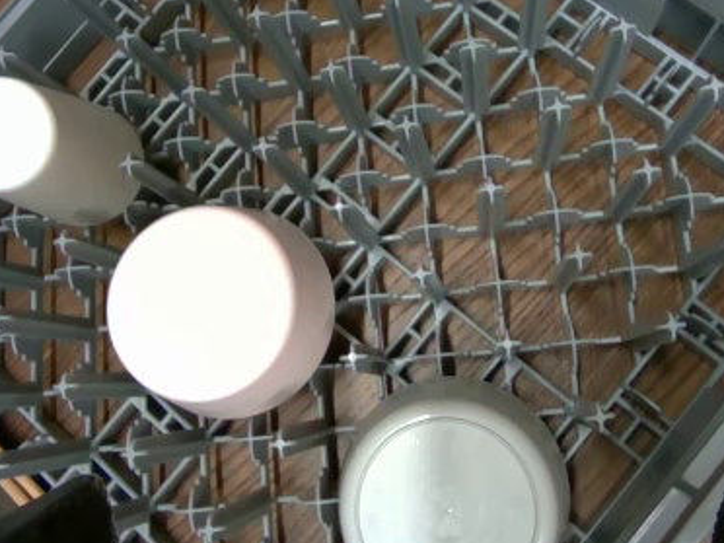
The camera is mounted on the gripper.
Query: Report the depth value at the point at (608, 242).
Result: ~0.366 m
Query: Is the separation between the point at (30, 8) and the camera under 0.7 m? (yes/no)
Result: Yes
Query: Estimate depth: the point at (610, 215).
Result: ~0.357 m
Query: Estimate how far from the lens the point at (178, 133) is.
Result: ~0.426 m
